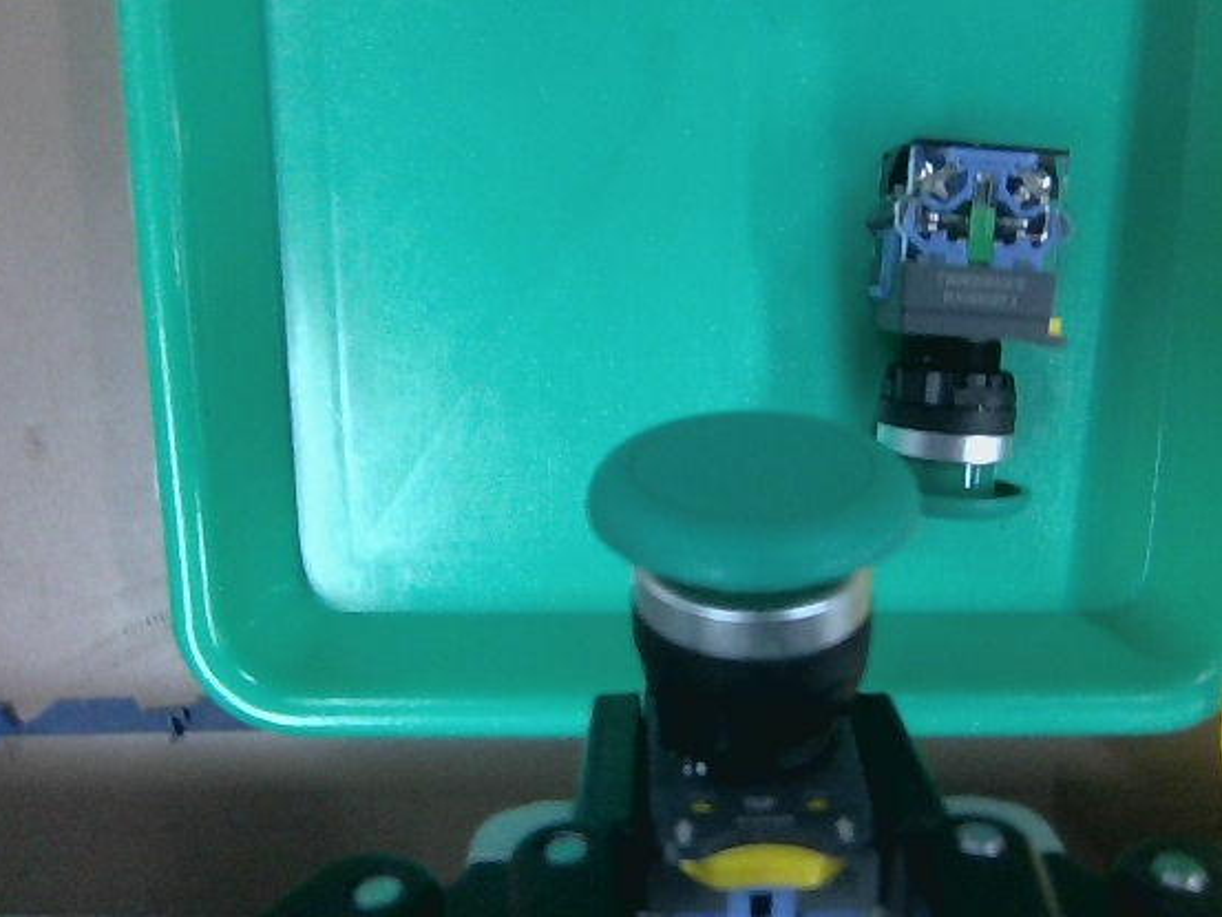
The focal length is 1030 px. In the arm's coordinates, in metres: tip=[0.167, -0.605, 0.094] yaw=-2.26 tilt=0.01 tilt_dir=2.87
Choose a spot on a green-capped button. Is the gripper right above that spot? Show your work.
Green-capped button: pixel (728, 502)
Going straight down, the gripper lands at: (740, 756)
Error right in the image ~ -0.003 m
Error up in the image ~ 0.048 m
Image right, in the arm's axes = (cos(yaw), sin(yaw)) = (cos(-2.26), sin(-2.26)) = (-0.636, -0.772)
Image up, in the arm's axes = (-sin(yaw), cos(yaw)) = (0.772, -0.636)
Move = error right * image right + error up * image up = -0.003 * (-0.636, -0.772) + 0.048 * (0.772, -0.636) = (0.039, -0.028) m
Goal = tip + move = (0.167, -0.605) + (0.039, -0.028) = (0.206, -0.633) m
Distance to move = sqrt(0.039**2 + (-0.028)**2) = 0.048 m
Lined up (within 0.02 m)? 0.048 >= 0.02, so no
